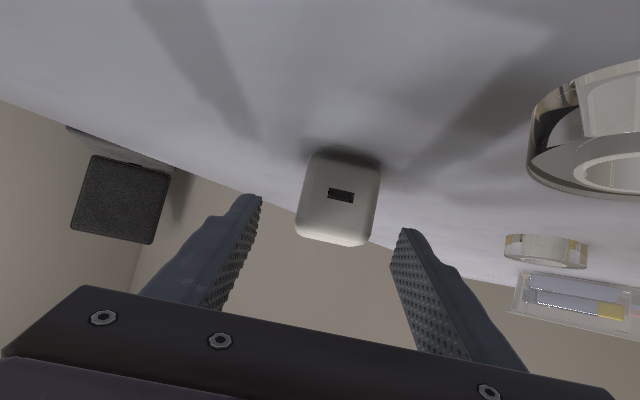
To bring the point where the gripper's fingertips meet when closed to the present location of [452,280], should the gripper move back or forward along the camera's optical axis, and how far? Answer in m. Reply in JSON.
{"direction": "back", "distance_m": 0.050}

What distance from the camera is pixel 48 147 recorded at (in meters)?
1.983

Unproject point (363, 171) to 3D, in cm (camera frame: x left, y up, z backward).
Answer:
(-2.0, 1.3, -16.7)

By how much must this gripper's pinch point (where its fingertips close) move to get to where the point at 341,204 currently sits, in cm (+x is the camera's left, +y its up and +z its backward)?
(-0.6, 1.5, 2.2)

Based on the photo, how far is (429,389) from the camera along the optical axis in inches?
2.55

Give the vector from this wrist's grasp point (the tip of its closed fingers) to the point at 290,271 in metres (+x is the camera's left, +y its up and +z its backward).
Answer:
(0.140, -0.314, -1.492)

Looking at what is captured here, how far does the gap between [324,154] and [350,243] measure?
0.043 m

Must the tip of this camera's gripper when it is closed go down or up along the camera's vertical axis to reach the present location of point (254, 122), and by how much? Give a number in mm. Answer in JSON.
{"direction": "up", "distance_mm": 50}

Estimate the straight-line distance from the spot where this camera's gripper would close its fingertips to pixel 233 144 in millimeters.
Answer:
69

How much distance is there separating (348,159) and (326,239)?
39mm

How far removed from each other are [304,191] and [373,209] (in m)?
0.033

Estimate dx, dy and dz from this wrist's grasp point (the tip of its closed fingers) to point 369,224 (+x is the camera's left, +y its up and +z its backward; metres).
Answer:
(-0.019, 0.006, 0.021)

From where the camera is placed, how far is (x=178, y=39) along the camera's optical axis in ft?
0.332

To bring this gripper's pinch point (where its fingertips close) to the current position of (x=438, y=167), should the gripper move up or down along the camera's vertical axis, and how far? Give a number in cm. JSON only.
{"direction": "up", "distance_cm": 3.1}

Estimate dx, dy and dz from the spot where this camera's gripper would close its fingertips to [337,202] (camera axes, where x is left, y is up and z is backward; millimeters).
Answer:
(-4, 16, 22)

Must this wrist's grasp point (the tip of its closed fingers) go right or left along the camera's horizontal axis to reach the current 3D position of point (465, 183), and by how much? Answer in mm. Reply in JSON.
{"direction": "right", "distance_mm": 66}

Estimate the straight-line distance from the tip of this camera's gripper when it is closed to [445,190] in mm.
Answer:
67

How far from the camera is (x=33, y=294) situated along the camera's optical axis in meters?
1.973

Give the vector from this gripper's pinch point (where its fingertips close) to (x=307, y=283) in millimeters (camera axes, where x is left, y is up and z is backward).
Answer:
(59, -353, -1421)

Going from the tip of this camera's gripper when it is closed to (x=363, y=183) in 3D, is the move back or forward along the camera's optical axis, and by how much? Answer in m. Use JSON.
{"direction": "back", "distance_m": 0.019}
